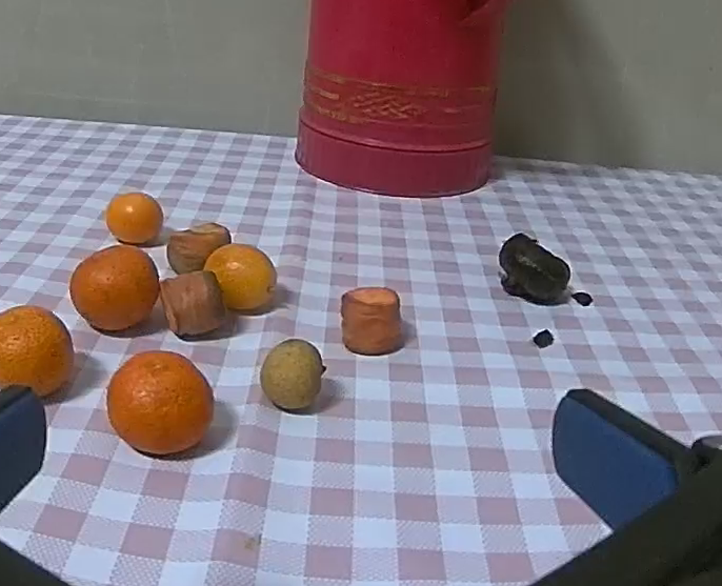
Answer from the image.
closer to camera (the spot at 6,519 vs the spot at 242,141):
the spot at 6,519
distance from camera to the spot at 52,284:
38.8cm
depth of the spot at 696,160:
70.6cm
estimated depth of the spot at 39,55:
66.8cm
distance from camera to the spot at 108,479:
26.5cm
